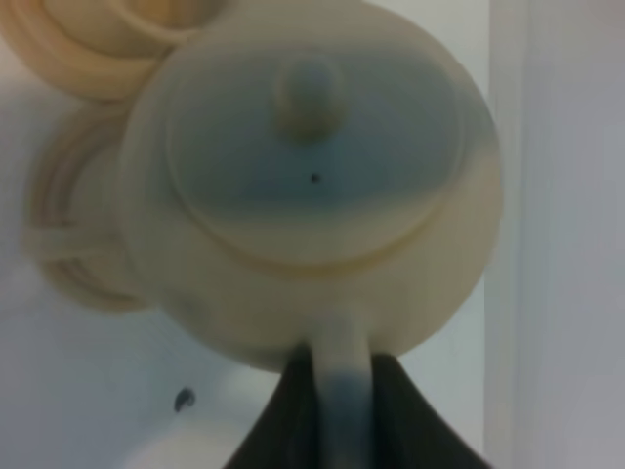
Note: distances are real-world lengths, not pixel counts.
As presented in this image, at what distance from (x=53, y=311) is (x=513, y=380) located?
1.355 ft

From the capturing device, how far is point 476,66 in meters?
0.395

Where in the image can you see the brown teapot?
[308, 187]

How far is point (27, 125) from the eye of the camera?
191mm

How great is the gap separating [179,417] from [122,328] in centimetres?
5.4

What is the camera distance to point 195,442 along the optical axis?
26.7cm

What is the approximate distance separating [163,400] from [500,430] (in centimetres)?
36.1

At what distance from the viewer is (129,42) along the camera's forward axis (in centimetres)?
19.0

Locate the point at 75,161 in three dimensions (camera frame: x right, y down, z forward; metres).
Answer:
(-0.078, -0.024, 0.195)

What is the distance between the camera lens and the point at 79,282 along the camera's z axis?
0.212 metres

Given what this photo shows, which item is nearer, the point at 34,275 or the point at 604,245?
the point at 34,275

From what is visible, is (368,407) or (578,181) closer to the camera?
(368,407)

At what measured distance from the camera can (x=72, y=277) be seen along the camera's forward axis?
0.210 m

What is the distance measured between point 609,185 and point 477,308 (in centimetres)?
13.0

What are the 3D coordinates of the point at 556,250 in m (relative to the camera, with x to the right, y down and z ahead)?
(0.188, 0.011, 0.468)

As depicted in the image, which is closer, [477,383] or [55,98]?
[55,98]

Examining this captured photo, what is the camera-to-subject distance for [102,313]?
0.222 metres

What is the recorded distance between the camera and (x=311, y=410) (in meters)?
0.096
